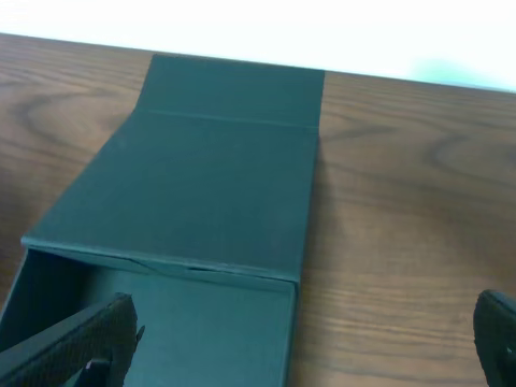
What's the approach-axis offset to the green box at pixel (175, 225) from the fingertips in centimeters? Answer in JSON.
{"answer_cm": 16.0}
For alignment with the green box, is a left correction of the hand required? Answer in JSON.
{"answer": true}
